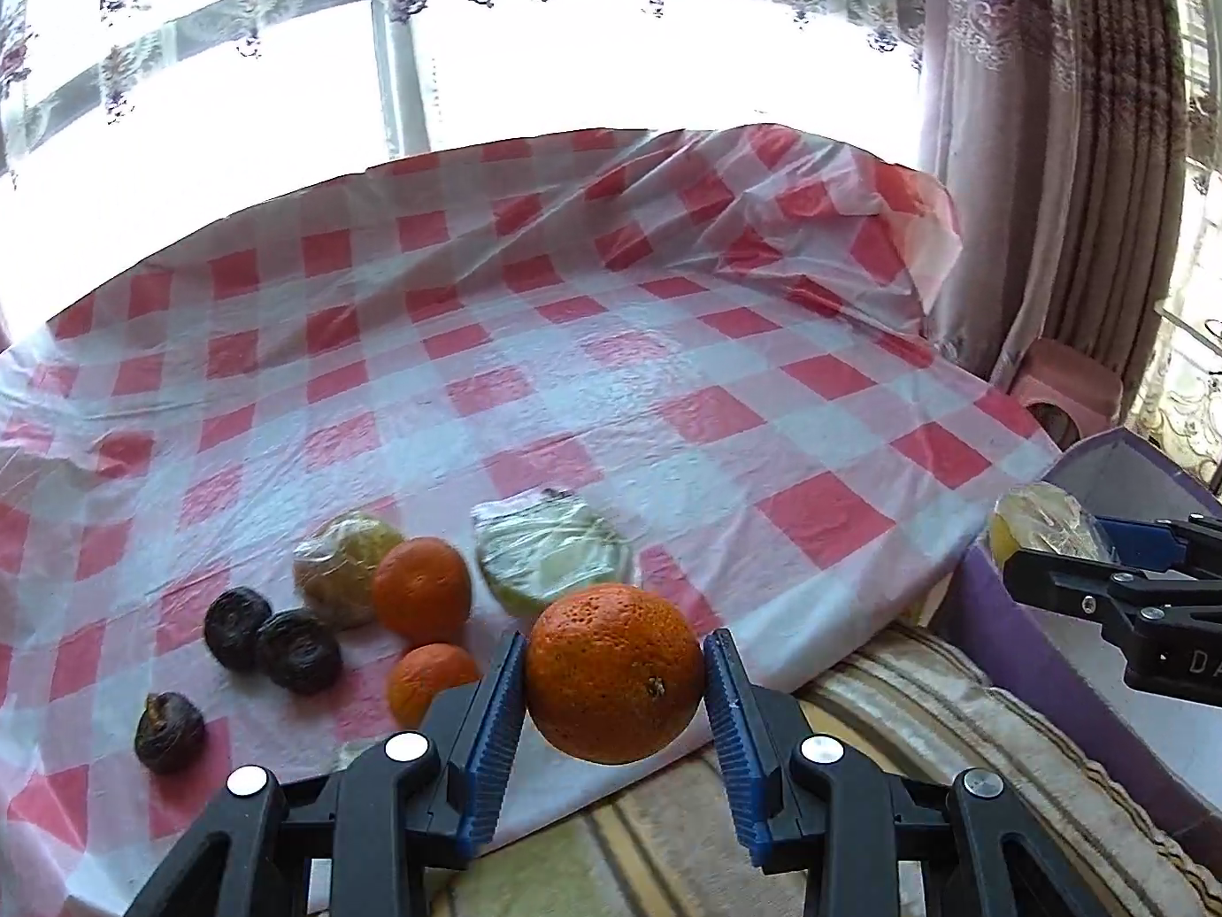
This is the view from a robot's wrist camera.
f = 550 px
the orange at (613, 652) width (real):
3.6 cm
more distant: the red-checked cloth or the orange at (613, 652):
the red-checked cloth
